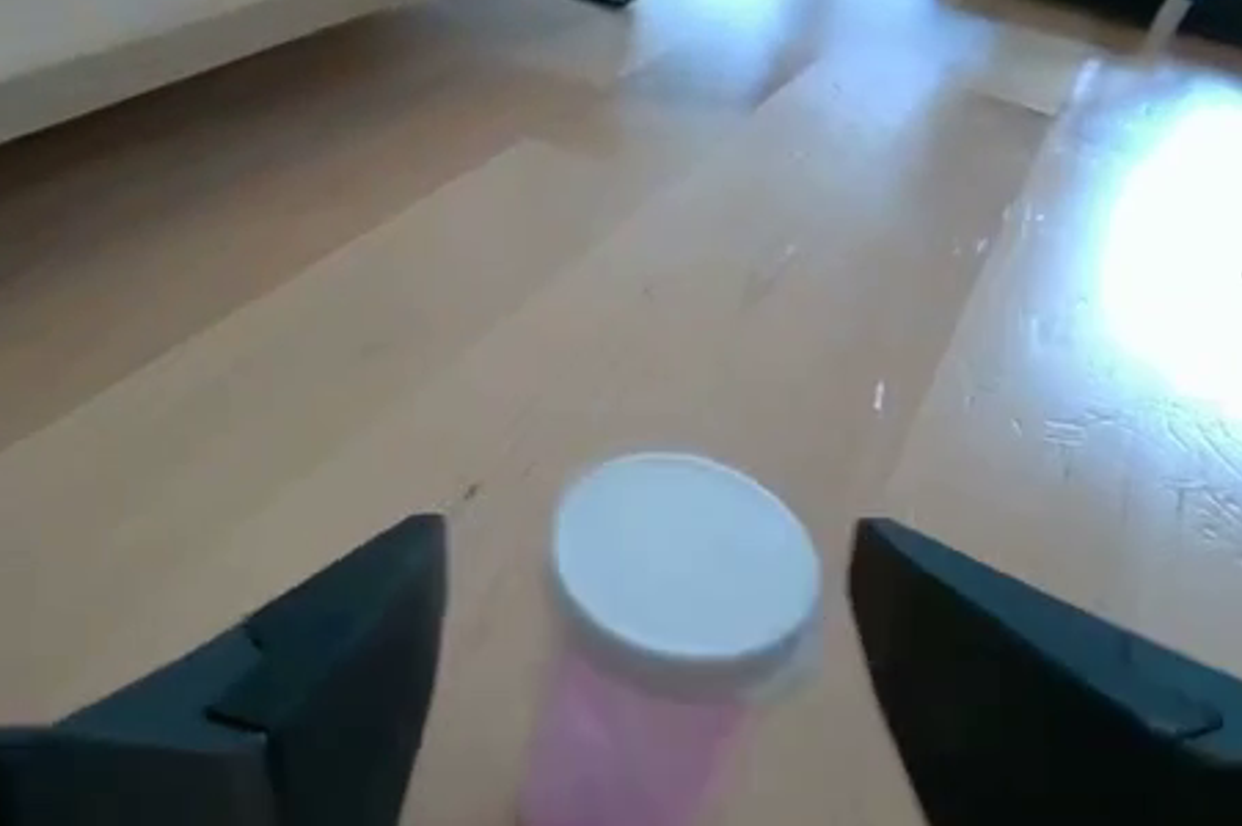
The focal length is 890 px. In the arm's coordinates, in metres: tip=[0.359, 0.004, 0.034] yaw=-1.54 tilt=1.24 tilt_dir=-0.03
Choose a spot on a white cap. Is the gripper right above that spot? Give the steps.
White cap: at (676, 634)
Where the gripper would land: (649, 570)
Error right in the picture ≈ -0.004 m
Error up in the picture ≈ -0.023 m
Picture right, in the arm's axes = (cos(yaw), sin(yaw)) = (cos(-1.54), sin(-1.54)) = (0.031, -1.000)
Picture up, in the arm's axes = (-sin(yaw), cos(yaw)) = (1.000, 0.031)
Move = error right · picture right + error up · picture up = -0.004 · (0.031, -1.000) + (-0.023) · (1.000, 0.031) = (-0.023, 0.003) m
Goal = tip + move = (0.359, 0.004) + (-0.023, 0.003) = (0.336, 0.007) m
Distance to move = √((-0.023)² + 0.003²) = 0.023 m
Lined up (within 0.02 m)? 0.023 ≥ 0.02, so no
